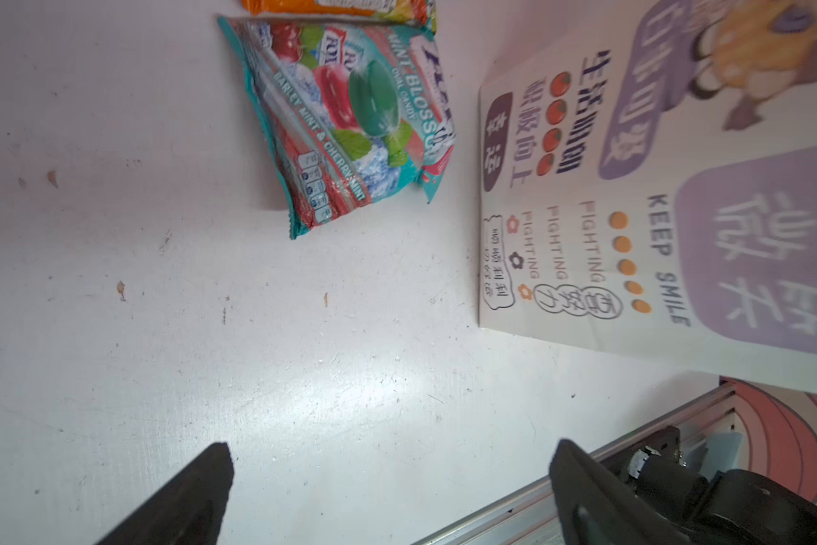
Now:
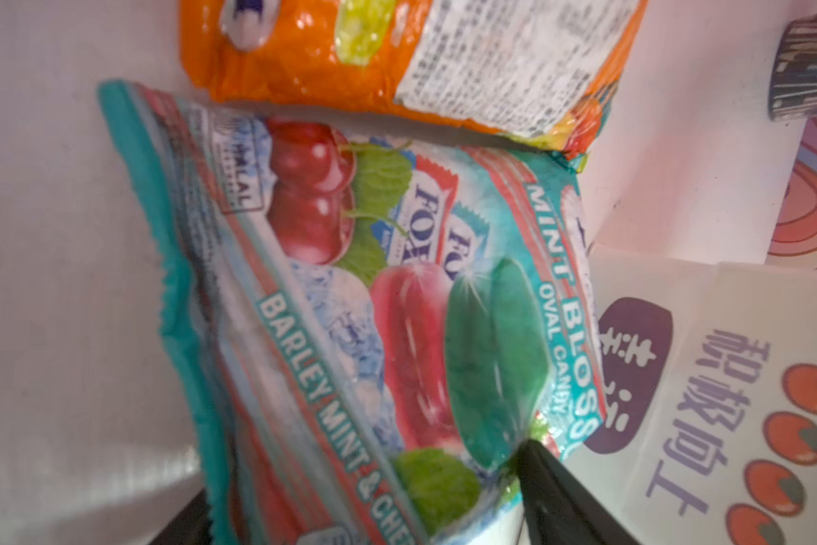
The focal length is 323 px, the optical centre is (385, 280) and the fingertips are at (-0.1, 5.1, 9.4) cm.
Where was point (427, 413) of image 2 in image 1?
[344, 118]
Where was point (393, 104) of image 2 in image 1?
[315, 4]
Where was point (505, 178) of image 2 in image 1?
[372, 31]
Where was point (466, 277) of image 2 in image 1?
[356, 69]
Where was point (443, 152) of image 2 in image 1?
[340, 24]
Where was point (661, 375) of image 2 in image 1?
[508, 123]
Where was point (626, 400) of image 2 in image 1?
[498, 149]
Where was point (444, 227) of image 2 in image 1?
[342, 50]
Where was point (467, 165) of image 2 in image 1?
[352, 28]
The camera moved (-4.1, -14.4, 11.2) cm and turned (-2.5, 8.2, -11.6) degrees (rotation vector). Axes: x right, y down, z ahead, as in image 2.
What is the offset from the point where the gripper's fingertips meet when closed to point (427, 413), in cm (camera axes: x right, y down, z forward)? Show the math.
Match in image 1: (344, 118)
Lens distortion: small, but non-square pixels can throw off triangulation
Depth by eye ≈ 7.0 cm
Right of the camera ≈ 0.9 cm
Down from the camera ≈ 2.7 cm
Offset = (right, down, depth) - fingertips = (0.9, 2.7, 7.0) - (-0.1, 5.1, 9.4) = (1.0, -2.4, -2.4) cm
Between the fingers? no
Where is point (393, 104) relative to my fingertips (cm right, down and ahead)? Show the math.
Match in image 1: (315, 4)
Lens distortion: small, but non-square pixels can throw off triangulation
Depth by eye ≈ 7.6 cm
Right of the camera ≈ 0.2 cm
Down from the camera ≈ -3.9 cm
Offset = (right, down, depth) - fingertips = (0.2, -3.9, 7.6) - (-0.1, 5.1, 9.4) = (0.3, -9.0, -1.8) cm
Between the fingers? no
